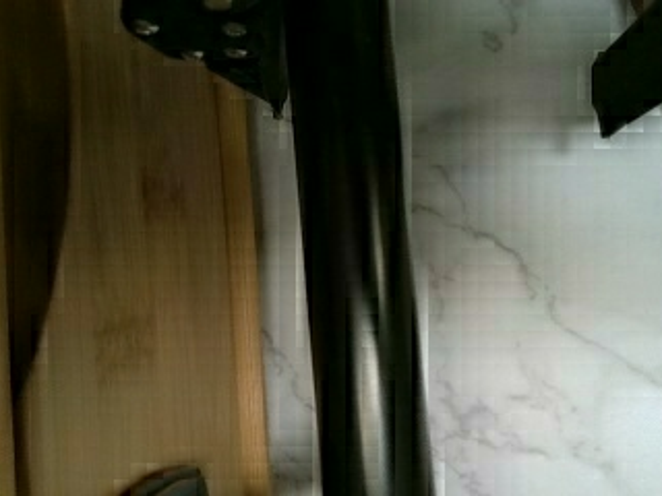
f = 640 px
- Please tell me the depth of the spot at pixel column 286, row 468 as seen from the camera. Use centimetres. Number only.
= 21.3
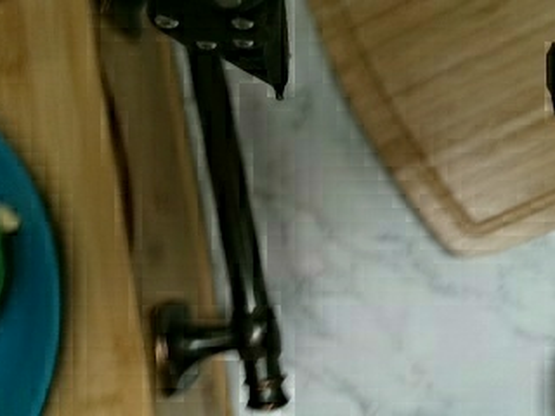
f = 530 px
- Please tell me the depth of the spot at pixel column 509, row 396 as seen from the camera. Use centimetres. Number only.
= 35.5
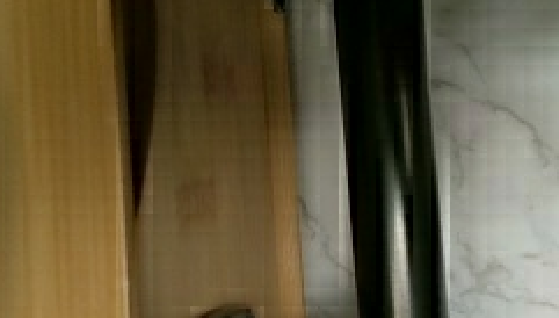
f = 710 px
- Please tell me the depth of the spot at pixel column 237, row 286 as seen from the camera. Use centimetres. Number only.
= 20.3
